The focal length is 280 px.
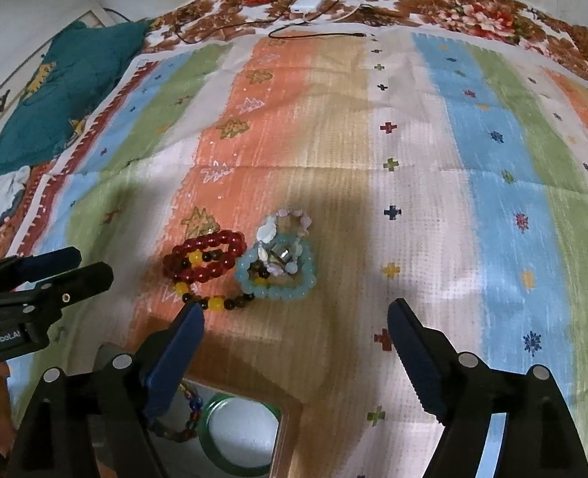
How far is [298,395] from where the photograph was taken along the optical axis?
0.184 m

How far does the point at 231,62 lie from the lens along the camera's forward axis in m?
0.440

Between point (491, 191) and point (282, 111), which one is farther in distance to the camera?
point (282, 111)

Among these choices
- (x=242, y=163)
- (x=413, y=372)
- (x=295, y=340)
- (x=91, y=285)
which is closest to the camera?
(x=413, y=372)

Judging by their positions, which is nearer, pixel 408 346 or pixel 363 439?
pixel 408 346

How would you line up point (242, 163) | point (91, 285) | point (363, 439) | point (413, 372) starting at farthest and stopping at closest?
point (242, 163)
point (363, 439)
point (91, 285)
point (413, 372)

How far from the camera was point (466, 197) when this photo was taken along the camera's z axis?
23.0 cm

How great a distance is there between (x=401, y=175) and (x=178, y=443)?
319 millimetres

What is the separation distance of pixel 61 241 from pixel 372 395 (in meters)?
0.430

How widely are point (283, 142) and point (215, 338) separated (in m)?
0.220

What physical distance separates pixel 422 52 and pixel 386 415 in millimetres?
533

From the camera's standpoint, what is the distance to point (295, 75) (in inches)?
15.06

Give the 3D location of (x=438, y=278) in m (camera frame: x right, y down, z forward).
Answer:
(0.118, 0.032, 0.205)

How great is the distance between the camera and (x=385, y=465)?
14.0 centimetres

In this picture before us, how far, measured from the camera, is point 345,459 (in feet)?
0.483

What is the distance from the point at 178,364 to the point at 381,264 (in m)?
0.178

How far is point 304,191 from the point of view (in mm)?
271

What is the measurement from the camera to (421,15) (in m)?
0.454

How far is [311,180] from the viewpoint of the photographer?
27.6 centimetres

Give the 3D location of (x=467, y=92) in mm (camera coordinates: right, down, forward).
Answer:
(258, -218, 315)

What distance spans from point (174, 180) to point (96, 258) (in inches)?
5.43

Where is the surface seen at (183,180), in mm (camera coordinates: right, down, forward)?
(-130, -68, 306)
